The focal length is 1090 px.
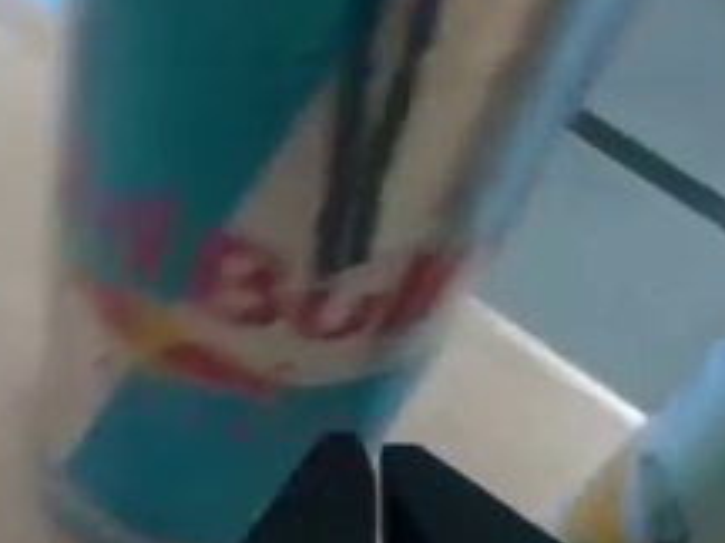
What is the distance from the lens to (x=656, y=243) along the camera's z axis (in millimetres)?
1614

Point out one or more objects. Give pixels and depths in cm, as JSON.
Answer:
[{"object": "Red Bull can", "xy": [344, 92], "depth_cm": 9.7}]

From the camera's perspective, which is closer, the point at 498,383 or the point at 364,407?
the point at 364,407

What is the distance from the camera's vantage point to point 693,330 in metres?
1.523

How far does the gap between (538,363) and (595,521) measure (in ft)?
0.254

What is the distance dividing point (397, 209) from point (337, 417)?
1.51 inches

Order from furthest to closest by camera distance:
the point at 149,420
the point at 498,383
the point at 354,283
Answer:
1. the point at 498,383
2. the point at 149,420
3. the point at 354,283

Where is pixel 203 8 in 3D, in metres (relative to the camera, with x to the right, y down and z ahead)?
(-0.014, -0.023, 0.093)

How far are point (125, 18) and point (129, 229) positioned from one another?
0.084ft

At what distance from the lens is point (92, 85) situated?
10.9cm

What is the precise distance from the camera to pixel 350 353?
0.417 feet

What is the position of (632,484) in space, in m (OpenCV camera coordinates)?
(0.034, 0.027, 0.139)

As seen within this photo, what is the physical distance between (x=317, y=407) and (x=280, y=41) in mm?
55

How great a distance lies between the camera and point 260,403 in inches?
5.19

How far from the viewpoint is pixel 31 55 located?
0.765ft

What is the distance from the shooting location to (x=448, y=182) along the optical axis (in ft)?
0.359

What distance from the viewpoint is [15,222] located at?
0.204m

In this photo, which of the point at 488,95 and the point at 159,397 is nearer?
the point at 488,95
